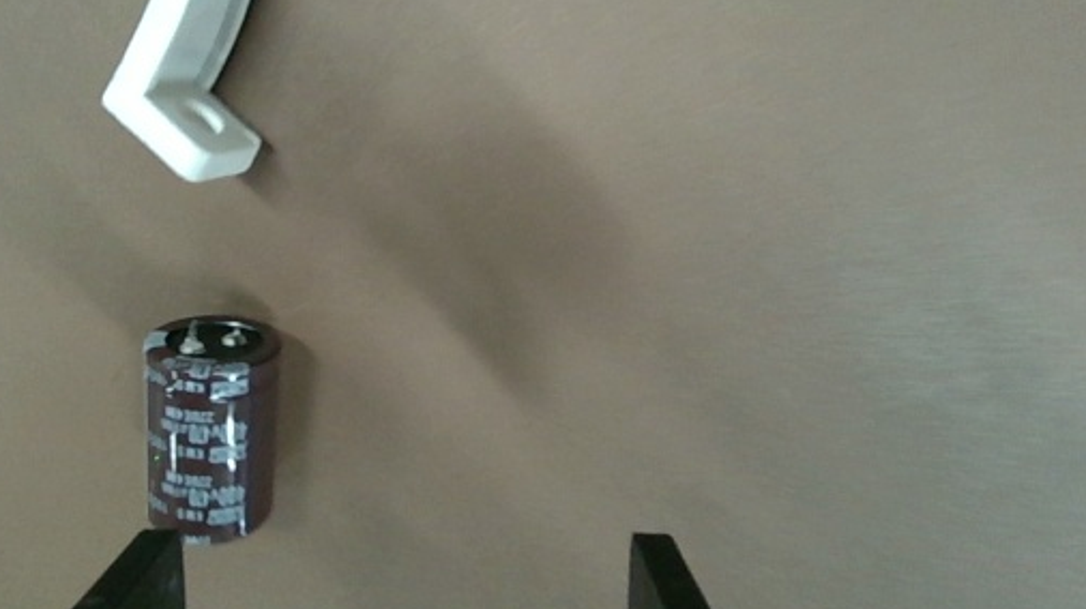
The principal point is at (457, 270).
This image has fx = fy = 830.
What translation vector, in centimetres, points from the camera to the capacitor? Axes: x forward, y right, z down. (18.6, -5.5, 3.6)
